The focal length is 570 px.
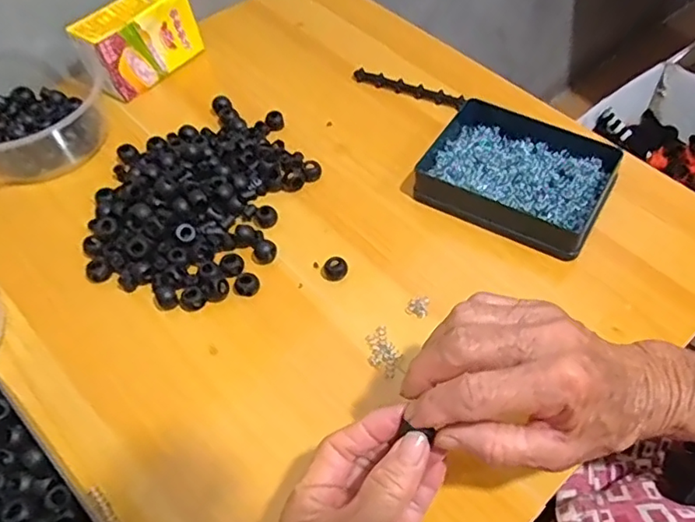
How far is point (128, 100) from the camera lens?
1.995 feet

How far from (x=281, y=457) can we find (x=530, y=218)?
25.0cm

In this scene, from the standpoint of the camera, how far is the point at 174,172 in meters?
0.504

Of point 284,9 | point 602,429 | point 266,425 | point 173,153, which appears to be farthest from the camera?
point 284,9

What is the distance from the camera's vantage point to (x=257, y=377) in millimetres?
402

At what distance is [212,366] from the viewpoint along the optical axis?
412 mm

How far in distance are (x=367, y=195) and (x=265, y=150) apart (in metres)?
0.101

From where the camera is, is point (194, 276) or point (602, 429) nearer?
point (602, 429)

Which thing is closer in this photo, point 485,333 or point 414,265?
point 485,333

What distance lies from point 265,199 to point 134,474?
0.770 feet

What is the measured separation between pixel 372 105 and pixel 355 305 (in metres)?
0.230

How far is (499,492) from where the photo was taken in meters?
0.327

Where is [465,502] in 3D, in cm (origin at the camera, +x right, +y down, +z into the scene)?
(7.2, 14.7, 32.9)

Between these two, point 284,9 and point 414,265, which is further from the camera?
point 284,9

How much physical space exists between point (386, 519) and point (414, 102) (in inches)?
16.19

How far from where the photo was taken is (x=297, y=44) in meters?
0.647

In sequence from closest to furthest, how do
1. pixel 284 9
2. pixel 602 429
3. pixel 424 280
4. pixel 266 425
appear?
pixel 602 429 < pixel 266 425 < pixel 424 280 < pixel 284 9

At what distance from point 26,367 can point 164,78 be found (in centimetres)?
32.5

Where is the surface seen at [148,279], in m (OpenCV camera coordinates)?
(-0.148, 0.016, 0.462)

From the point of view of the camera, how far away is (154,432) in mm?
385

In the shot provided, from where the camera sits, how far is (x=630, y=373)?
27.2 cm

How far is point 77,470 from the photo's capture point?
376 mm

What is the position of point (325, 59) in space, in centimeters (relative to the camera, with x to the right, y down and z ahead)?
(-1.8, -20.6, 62.5)
